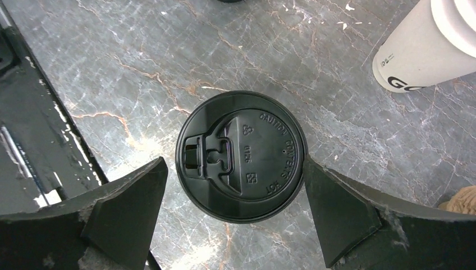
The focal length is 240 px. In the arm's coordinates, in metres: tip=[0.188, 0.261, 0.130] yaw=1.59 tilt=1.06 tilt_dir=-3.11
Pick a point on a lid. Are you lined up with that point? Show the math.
Lid: at (242, 150)
Where the gripper would land if it went straight down: (234, 163)
Gap right in the image ≈ 0.005 m
Gap up in the image ≈ 0.008 m
Image right, in the arm's axes = (cos(yaw), sin(yaw)) = (cos(1.59), sin(1.59)) = (-0.019, 1.000)
Image up, in the arm's axes = (-sin(yaw), cos(yaw)) = (-1.000, -0.019)
Move = gap right × image right + gap up × image up = 0.005 × (-0.019, 1.000) + 0.008 × (-1.000, -0.019) = (-0.008, 0.005) m
New position = tip + move = (0.188, 0.261) + (-0.008, 0.005) = (0.180, 0.266) m
Length of the move = √((-0.008)² + 0.005²) = 0.009 m
Lined up (within 0.02 m)? 0.009 < 0.02, so yes
